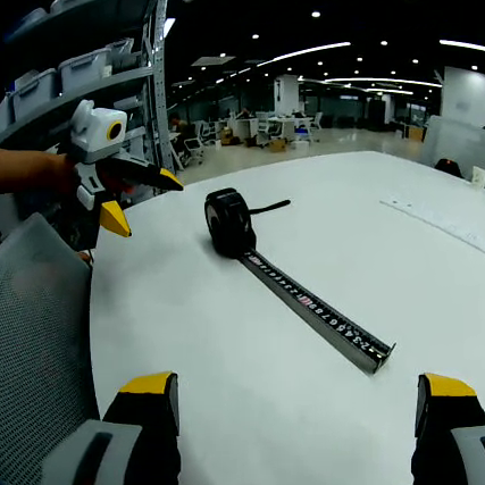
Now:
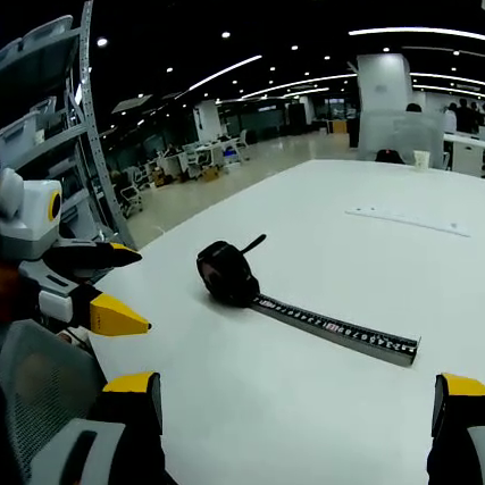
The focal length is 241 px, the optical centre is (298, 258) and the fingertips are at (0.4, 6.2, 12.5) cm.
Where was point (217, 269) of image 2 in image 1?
[217, 213]
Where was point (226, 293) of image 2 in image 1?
[221, 240]
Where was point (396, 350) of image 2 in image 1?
[362, 349]
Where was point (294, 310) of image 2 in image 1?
[277, 273]
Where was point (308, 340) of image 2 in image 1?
[277, 306]
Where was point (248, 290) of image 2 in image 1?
[243, 242]
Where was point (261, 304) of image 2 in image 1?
[250, 260]
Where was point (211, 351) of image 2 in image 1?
[184, 287]
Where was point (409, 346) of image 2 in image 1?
[378, 350]
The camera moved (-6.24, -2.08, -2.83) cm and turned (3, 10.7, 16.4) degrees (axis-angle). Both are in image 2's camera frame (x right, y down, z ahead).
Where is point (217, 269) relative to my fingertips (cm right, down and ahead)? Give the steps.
Match in image 1: (217, 213)
Lens distortion: small
Corrected for the turn = (217, 213) rotated by (-3, -10.7, -16.4) degrees = (155, 256)
Disparity in x = 155 - 217 = -62 px
Pixels from centre = 155 - 298 = -143 px
Depth = (focal length * move right - pixels from centre * move ahead) / disparity = (241 * (-6.24) - (-143) * (-2.83)) / (-62) = (-1503.84 - 404.69) / (-62) = -1908.53 / (-62) = 30.8 cm
Right of the camera ~ -10.8 cm
Down from the camera ~ 1.5 cm
From the fingertips = (right, down, depth) - fingertips = (-10.8, 1.5, 30.8) - (0.4, 6.2, 12.5) = (-11.2, -4.7, 18.3) cm
Between the fingers? no
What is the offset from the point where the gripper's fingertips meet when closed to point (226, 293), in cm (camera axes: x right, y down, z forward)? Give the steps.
Match in image 1: (221, 240)
Lens distortion: small
Corrected for the turn = (221, 240) rotated by (-3, -10.7, -16.4) degrees = (168, 283)
Disparity in x = 168 - 226 = -58 px
Pixels from centre = 168 - 298 = -130 px
Depth = (focal length * move right - pixels from centre * move ahead) / disparity = (241 * (-6.24) - (-130) * (-2.83)) / (-58) = (-1503.84 - 367.9) / (-58) = -1871.74 / (-58) = 32.3 cm
Right of the camera ~ -10.0 cm
Down from the camera ~ 4.9 cm
From the fingertips = (right, down, depth) - fingertips = (-10.0, 4.9, 32.3) - (0.4, 6.2, 12.5) = (-10.4, -1.3, 19.8) cm
Between the fingers? no
